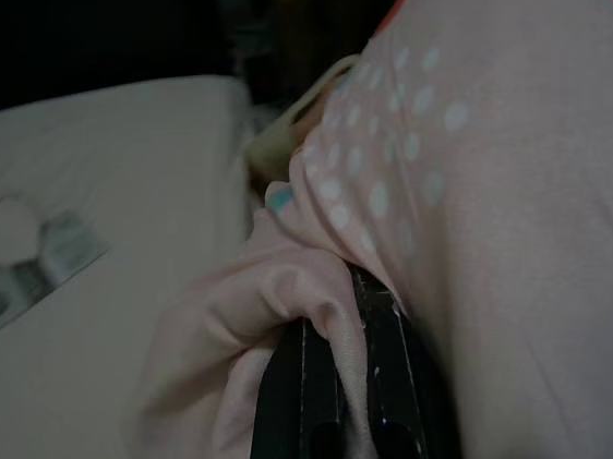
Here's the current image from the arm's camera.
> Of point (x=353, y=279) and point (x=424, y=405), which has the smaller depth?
point (x=424, y=405)
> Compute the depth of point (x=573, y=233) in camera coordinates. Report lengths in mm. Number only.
67
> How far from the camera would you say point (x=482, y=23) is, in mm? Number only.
99
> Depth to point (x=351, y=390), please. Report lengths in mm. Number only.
72
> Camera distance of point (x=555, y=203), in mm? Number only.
69
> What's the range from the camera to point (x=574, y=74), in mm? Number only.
80
